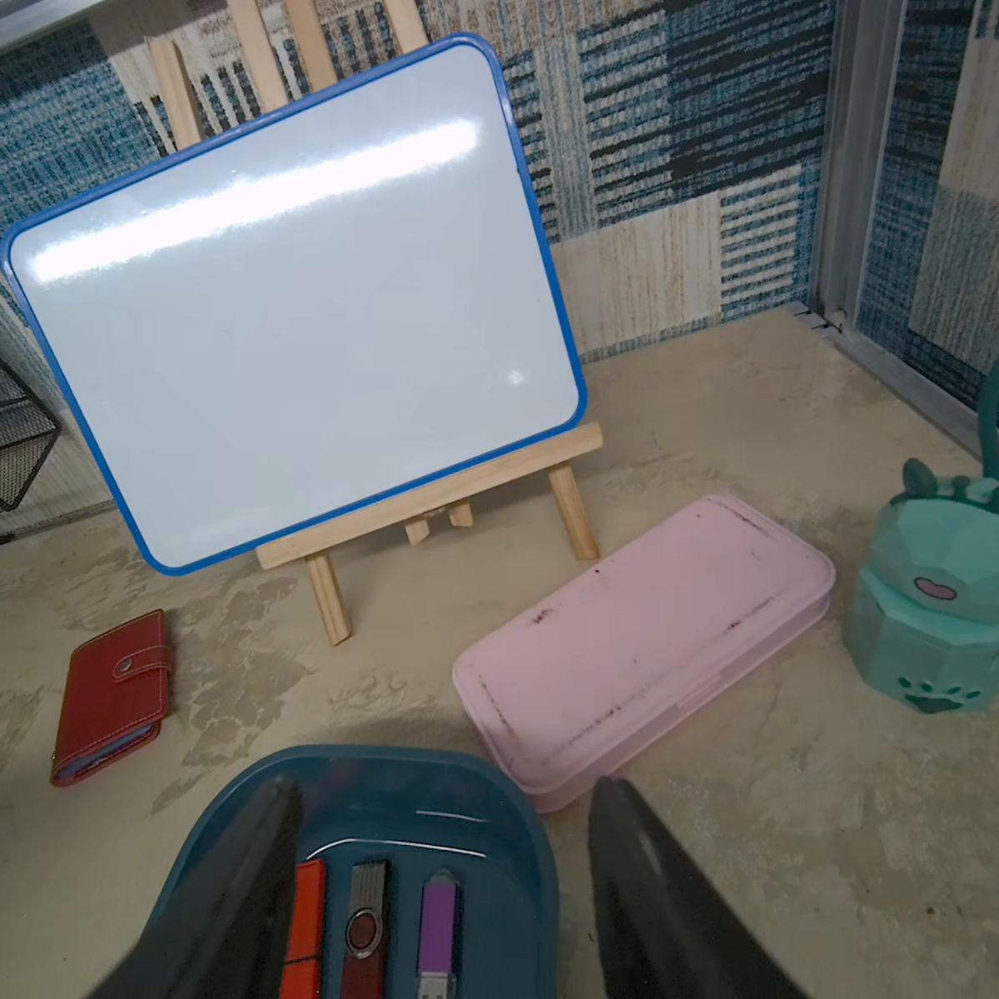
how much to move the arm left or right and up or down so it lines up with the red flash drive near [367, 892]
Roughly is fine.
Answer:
Left by 1 in; down by 7 in.
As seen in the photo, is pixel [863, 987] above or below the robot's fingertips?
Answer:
Below.
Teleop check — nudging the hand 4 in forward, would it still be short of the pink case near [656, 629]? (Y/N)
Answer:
Y.
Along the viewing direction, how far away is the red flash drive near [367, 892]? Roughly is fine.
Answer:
10 in.
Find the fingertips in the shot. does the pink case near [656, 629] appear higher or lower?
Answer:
Higher.
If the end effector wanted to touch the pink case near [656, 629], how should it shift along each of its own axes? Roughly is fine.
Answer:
Right by 4 in; down by 4 in; forward by 7 in.
